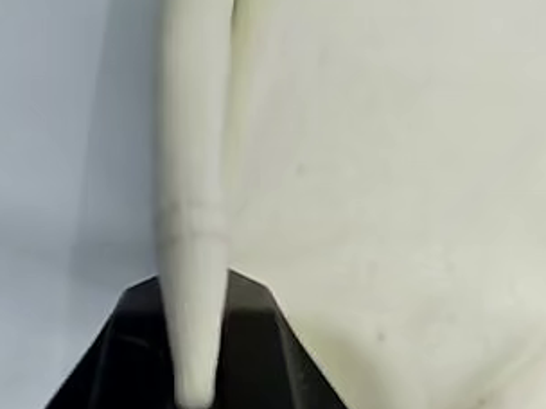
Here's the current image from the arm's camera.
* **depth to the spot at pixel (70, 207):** 10.8 centimetres.
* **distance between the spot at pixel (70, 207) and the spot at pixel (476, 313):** 8.4 centimetres.
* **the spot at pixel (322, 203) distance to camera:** 10.3 centimetres.
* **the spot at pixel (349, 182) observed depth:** 10.5 centimetres.
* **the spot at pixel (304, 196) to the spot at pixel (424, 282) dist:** 2.9 centimetres.
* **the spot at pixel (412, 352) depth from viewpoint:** 10.7 centimetres.
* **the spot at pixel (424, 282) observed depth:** 10.9 centimetres.
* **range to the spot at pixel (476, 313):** 11.1 centimetres.
